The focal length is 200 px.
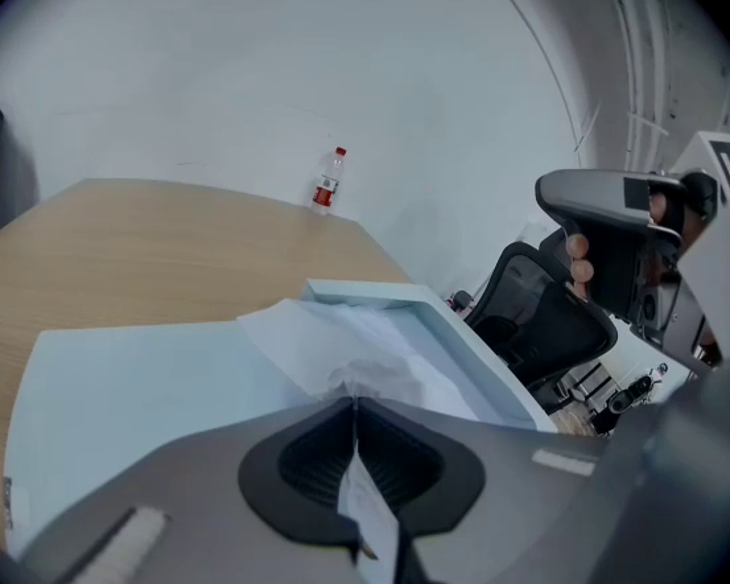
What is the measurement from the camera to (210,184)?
1.576 ft

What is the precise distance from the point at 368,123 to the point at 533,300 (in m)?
0.82

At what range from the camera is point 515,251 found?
0.58m

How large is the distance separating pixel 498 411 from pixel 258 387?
280mm

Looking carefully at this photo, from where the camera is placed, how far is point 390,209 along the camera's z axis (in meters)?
0.82

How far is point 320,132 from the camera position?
0.53 m

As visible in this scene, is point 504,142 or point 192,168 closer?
point 192,168

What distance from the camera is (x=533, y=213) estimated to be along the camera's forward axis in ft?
4.25

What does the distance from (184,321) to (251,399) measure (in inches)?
4.60

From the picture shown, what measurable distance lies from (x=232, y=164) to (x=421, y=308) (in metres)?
0.66

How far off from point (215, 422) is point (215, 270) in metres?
0.21

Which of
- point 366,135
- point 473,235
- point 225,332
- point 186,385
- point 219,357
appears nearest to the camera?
point 186,385

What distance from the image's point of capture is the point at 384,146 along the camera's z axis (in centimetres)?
63.2

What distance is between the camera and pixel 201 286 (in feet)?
0.69

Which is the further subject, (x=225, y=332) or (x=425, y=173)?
(x=425, y=173)

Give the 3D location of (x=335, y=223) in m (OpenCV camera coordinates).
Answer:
(-0.096, -0.230, 0.648)

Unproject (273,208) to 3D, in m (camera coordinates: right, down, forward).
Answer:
(-0.268, -0.253, 0.538)

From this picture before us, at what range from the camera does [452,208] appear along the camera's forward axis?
3.105 feet

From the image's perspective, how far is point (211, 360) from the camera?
141 millimetres

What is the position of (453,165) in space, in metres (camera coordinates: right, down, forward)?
(0.403, -0.574, 0.787)

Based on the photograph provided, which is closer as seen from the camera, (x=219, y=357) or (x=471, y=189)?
(x=219, y=357)

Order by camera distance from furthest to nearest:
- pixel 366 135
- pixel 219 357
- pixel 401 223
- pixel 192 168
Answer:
pixel 401 223, pixel 366 135, pixel 192 168, pixel 219 357
